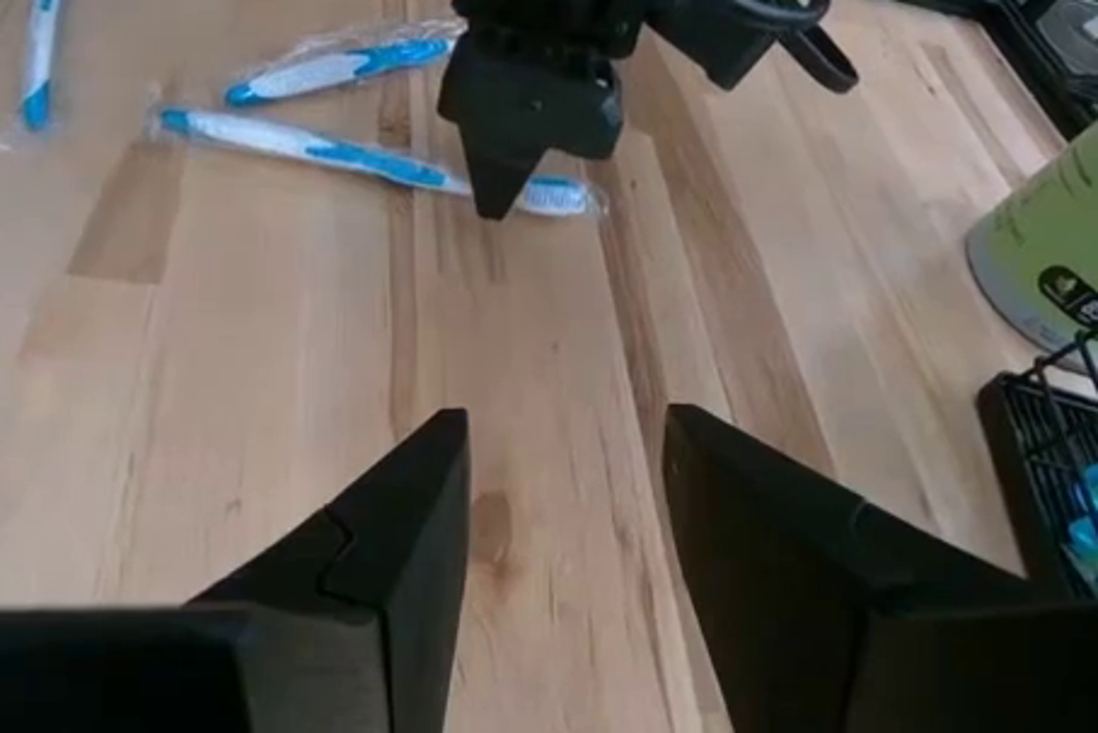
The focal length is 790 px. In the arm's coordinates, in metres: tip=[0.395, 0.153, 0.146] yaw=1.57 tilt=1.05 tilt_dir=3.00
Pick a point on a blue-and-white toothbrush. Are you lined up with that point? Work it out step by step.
Blue-and-white toothbrush: pixel (313, 71)
Going straight down, the gripper lands at: (415, 693)
Offset right in the picture ≈ -0.069 m
Offset up in the picture ≈ 0.255 m
Picture right, in the arm's axes = (cos(yaw), sin(yaw)) = (cos(1.57), sin(1.57)) = (0.001, 1.000)
Picture up, in the arm's axes = (-sin(yaw), cos(yaw)) = (-1.000, 0.001)
Move = offset right × picture right + offset up × picture up = -0.069 × (0.001, 1.000) + 0.255 × (-1.000, 0.001) = (-0.255, -0.069) m
Goal = tip + move = (0.395, 0.153) + (-0.255, -0.069) = (0.140, 0.084) m
Distance to move = √((-0.255)² + (-0.069)²) = 0.264 m
Lined up (within 0.02 m)? 0.264 ≥ 0.02, so no
